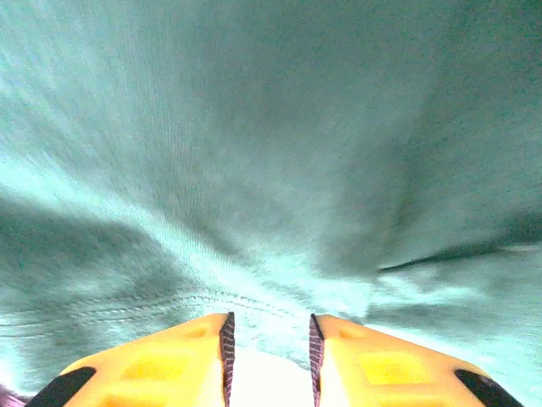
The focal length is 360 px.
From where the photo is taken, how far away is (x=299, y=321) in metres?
0.133

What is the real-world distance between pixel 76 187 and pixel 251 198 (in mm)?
52

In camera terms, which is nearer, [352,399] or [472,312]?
[352,399]

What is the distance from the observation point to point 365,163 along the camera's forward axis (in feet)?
0.261

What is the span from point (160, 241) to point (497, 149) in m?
0.095

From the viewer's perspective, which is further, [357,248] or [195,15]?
[357,248]

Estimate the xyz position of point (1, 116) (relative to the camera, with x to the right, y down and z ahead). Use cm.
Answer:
(-7.0, -2.2, 9.0)

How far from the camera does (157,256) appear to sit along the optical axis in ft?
0.393

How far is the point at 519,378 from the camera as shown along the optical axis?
0.422ft

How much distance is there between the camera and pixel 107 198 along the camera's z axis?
104 mm

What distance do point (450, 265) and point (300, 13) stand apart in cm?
7.4

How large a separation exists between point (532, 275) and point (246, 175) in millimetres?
79

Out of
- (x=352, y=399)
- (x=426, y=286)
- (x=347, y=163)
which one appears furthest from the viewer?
(x=426, y=286)

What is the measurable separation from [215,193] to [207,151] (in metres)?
0.014

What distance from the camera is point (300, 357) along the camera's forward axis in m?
0.154

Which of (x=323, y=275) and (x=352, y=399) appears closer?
(x=352, y=399)

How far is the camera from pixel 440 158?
0.075 m

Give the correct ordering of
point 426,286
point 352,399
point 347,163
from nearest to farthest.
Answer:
point 352,399, point 347,163, point 426,286

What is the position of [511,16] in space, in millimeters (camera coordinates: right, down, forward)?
(38, -29, 55)

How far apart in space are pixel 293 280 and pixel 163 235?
4.4 centimetres

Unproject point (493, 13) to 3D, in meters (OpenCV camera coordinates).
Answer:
(0.035, -0.030, 0.055)

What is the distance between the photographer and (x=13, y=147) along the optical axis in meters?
0.096

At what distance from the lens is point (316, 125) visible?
2.97 inches
